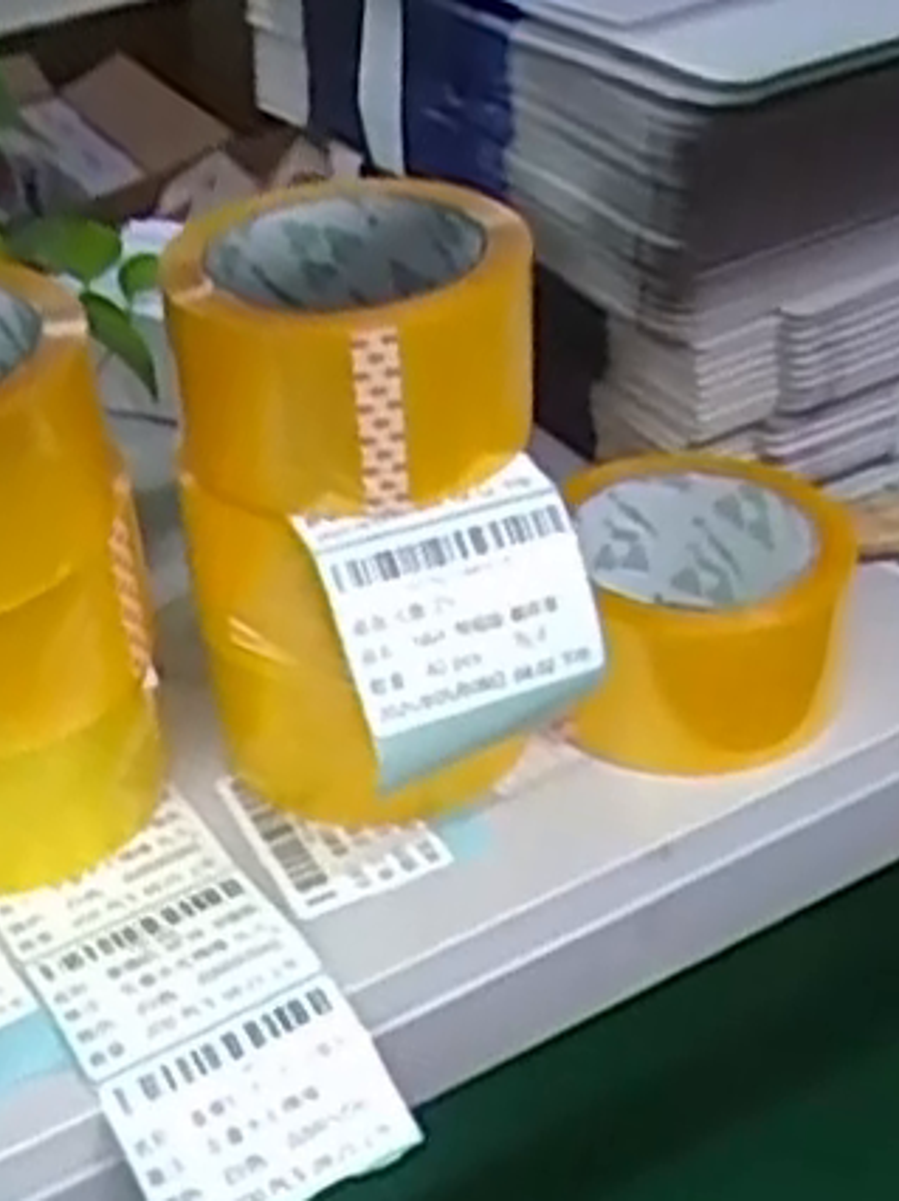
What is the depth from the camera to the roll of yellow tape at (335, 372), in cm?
46.9
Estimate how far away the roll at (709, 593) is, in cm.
53.6
